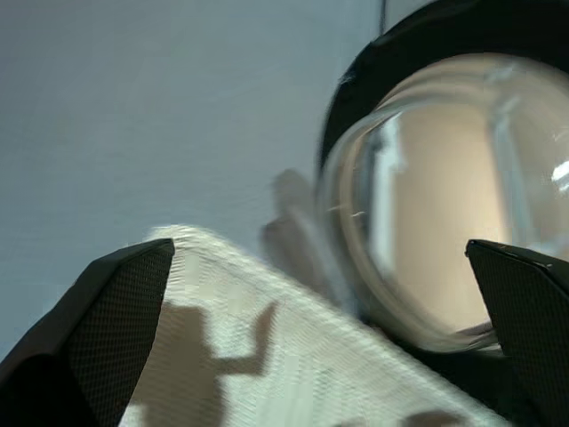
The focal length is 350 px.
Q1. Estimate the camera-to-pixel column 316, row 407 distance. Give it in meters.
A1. 0.334 meters.

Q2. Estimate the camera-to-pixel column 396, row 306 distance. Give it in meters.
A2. 0.333 meters.

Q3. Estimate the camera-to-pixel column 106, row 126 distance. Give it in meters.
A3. 0.752 meters.

